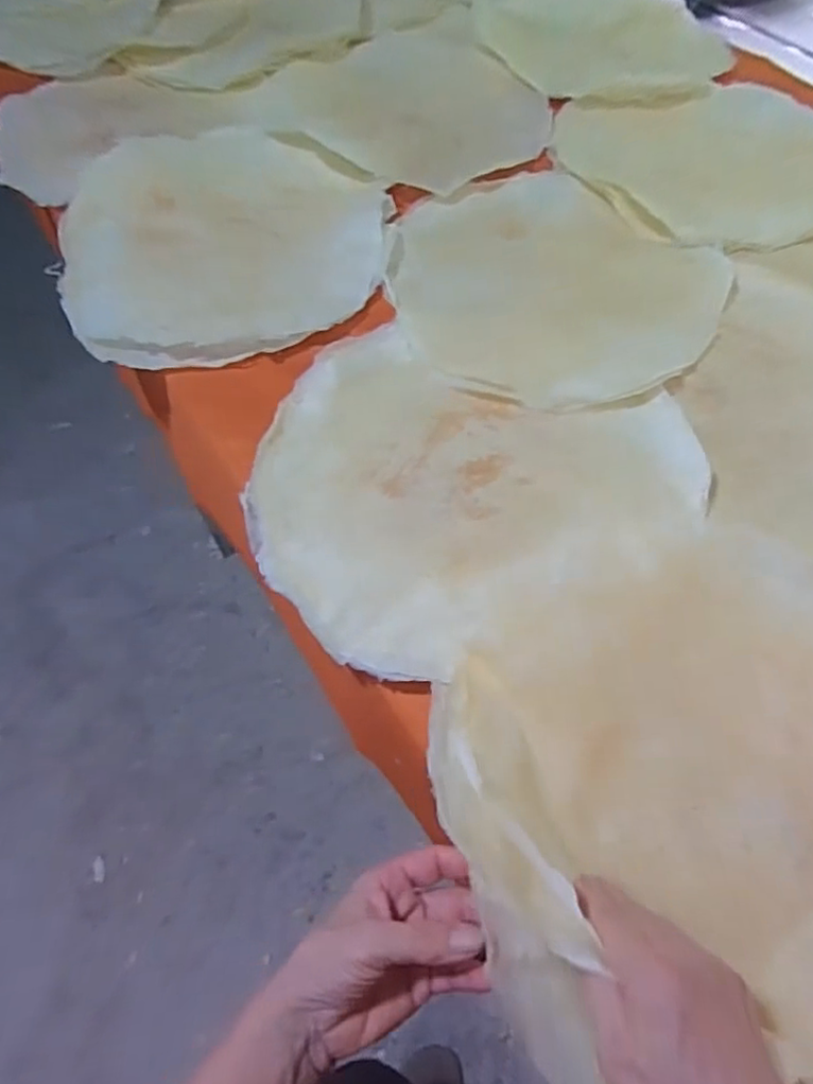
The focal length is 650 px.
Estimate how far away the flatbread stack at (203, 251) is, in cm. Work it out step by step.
Edges: (61, 249), (384, 249)
Real span ≈ 35.1 cm
Apparent span = 384 - 61 = 323 px
Distance = focal length × real span / apparent span = 650 × 35.1 / 323 = 70.6 cm
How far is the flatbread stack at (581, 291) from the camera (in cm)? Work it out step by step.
Edges: (386, 282), (732, 282)
Real span ≈ 35.7 cm
Apparent span = 732 - 386 = 346 px
Distance = focal length × real span / apparent span = 650 × 35.7 / 346 = 67.1 cm
